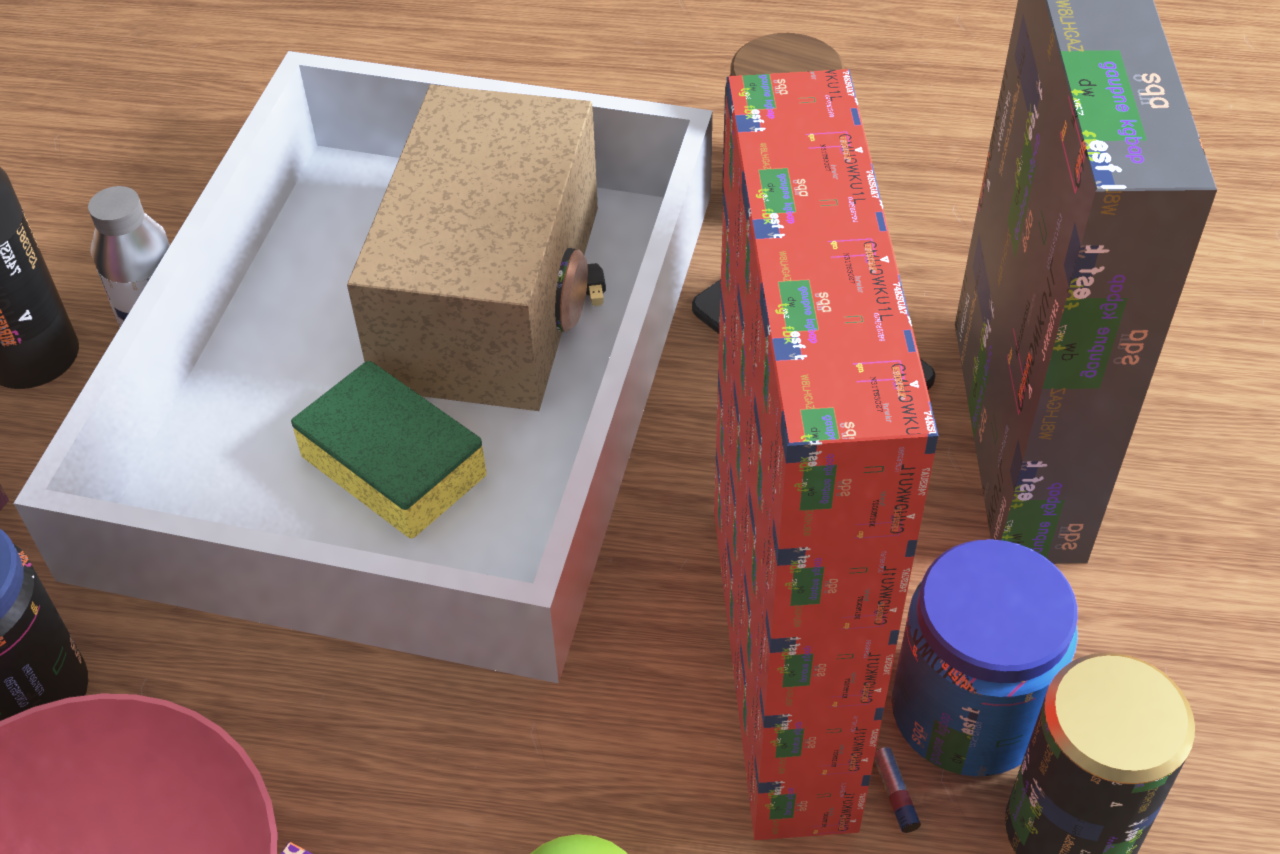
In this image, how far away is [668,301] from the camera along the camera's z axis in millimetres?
1010

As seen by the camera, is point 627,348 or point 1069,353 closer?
point 1069,353

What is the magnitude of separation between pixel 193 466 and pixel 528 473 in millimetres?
203

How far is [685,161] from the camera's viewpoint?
102.3cm

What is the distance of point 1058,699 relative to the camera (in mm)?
717

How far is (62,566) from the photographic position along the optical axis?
0.900 meters

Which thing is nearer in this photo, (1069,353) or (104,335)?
(1069,353)

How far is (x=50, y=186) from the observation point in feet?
3.712

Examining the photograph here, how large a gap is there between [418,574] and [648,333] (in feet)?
0.732

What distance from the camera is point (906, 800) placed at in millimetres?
808

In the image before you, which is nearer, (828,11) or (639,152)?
(639,152)

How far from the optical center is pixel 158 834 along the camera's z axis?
2.649 ft

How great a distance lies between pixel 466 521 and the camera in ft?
3.063

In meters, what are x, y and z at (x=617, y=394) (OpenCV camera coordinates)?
(-0.013, -0.018, 0.899)

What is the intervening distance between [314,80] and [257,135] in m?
0.076

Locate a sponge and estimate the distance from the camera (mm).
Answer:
(390, 448), 925 mm

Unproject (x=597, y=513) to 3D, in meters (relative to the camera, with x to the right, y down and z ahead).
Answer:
(-0.024, 0.049, 0.894)

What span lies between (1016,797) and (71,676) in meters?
0.491
